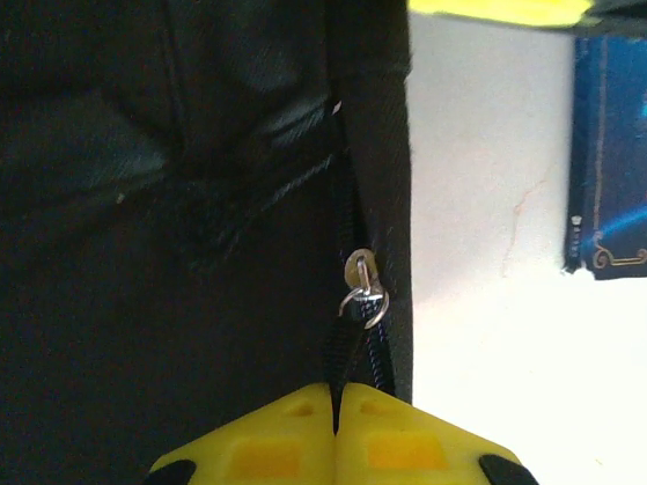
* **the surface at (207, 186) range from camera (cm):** 14.7
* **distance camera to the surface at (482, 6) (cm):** 9.3
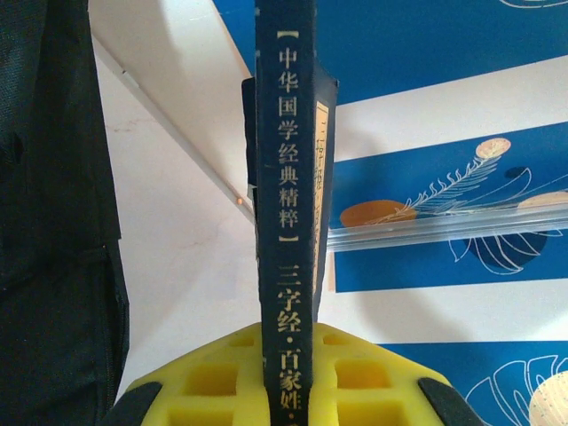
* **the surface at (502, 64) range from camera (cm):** 41.0
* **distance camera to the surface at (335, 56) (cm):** 40.9
